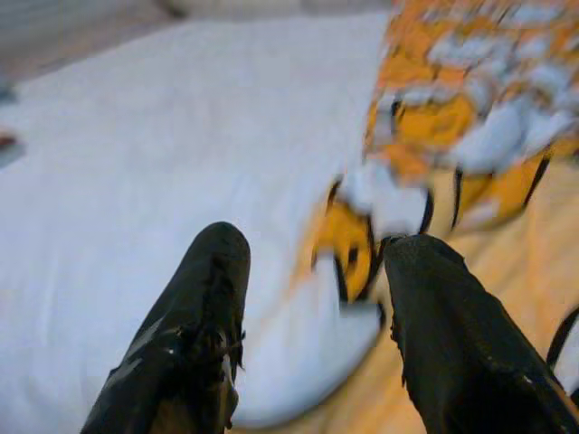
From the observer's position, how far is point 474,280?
2.93 inches

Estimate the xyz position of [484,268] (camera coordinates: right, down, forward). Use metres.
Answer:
(0.127, 0.034, 0.238)

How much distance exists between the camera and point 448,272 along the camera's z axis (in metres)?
0.076

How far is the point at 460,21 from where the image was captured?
2.329ft

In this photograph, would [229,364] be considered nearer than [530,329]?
Yes

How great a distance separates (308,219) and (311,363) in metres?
0.124

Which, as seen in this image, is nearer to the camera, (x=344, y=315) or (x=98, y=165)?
(x=344, y=315)

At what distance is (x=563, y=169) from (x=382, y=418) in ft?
0.799

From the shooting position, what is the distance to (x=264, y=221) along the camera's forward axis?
0.312 metres

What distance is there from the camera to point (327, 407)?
0.197 meters

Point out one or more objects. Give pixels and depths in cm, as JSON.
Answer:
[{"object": "yellow blanket", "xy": [470, 117], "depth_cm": 38.5}]

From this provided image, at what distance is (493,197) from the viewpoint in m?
0.289

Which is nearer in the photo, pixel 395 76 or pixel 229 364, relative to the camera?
pixel 229 364

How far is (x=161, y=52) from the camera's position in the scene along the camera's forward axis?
82.1 cm

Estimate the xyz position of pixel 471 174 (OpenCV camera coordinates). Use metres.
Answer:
(0.156, -0.035, 0.311)

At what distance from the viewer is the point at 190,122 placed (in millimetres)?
495

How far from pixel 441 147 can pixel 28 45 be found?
95.9 centimetres

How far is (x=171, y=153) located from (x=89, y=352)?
9.78 inches
